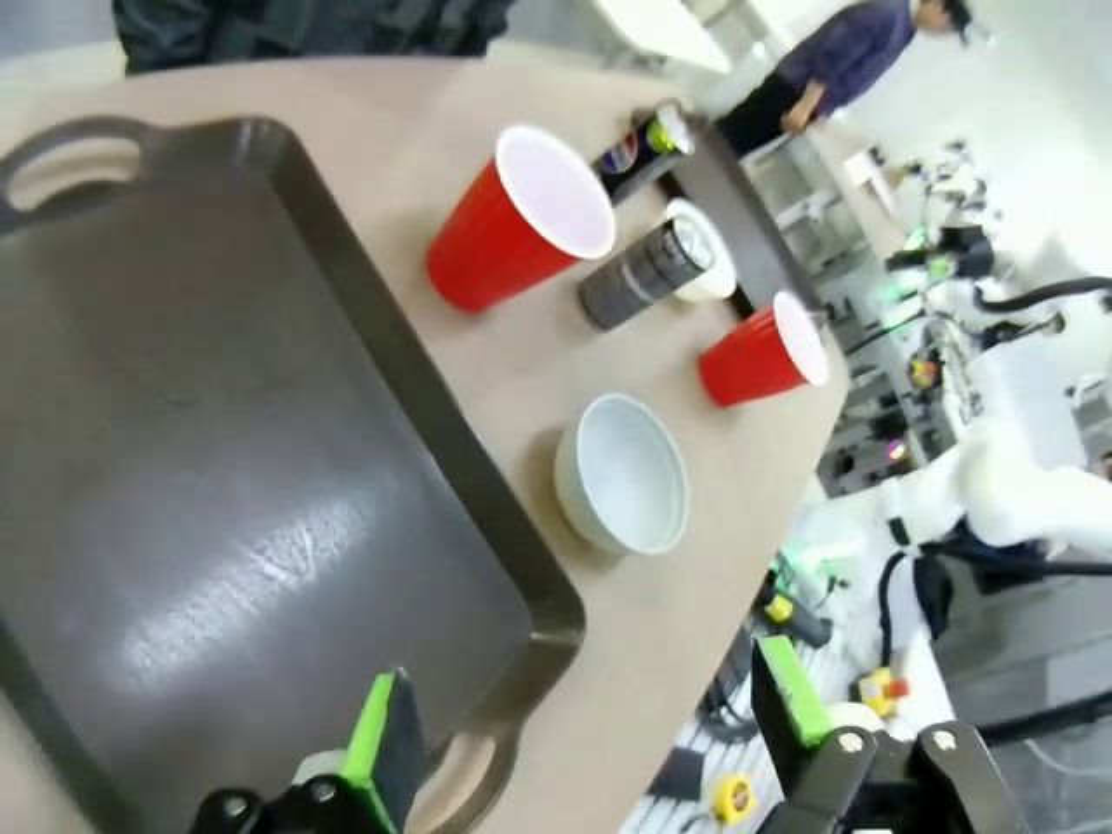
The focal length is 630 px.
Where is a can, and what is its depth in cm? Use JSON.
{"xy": [673, 252], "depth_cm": 45.1}
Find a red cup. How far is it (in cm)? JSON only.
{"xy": [518, 244], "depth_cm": 35.7}
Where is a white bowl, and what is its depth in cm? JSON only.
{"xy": [622, 490], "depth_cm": 47.6}
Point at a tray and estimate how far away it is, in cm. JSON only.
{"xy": [261, 513], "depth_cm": 27.7}
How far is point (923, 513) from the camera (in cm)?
80.3
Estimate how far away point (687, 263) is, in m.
0.453
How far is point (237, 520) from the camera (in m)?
0.267
